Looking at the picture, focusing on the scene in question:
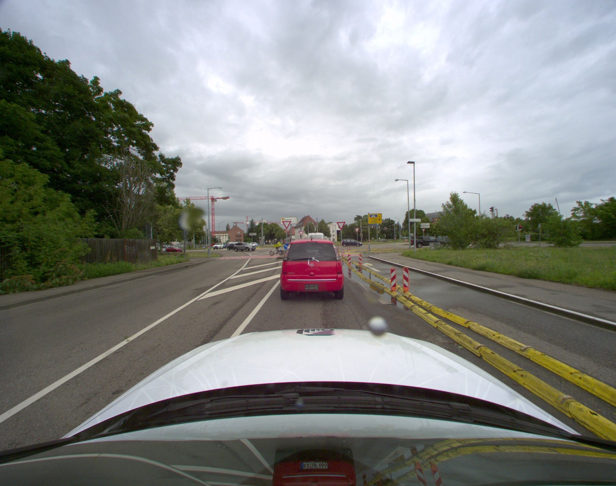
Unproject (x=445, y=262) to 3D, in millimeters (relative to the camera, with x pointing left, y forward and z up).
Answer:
(-7386, 12827, -1150)

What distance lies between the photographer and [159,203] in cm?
2420

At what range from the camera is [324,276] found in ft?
18.7

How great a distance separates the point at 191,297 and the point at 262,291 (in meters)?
2.04

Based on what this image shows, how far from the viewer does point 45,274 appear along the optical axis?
9.82m

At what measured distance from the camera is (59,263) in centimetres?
913

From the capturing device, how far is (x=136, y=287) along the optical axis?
30.4 ft

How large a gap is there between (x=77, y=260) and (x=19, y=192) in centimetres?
428

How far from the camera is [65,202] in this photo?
12164mm

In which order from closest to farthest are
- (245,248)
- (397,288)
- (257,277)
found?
(397,288), (257,277), (245,248)

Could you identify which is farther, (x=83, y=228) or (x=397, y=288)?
(x=83, y=228)

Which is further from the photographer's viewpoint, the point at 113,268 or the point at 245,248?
the point at 245,248

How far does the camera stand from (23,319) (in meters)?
5.35

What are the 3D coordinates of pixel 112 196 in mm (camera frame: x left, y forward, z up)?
(13942, 16061, 3084)

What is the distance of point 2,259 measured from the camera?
8.44 metres

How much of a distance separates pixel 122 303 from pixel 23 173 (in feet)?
34.0

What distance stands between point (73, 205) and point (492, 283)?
19.2 m

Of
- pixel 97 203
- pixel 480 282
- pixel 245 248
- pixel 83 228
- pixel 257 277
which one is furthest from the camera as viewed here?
pixel 245 248

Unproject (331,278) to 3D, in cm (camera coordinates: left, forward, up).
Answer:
(-48, 575, -90)

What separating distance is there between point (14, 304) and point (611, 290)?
16.0 meters

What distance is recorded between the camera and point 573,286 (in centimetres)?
629

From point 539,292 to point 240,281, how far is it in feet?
30.7

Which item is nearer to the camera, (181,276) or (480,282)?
(480,282)
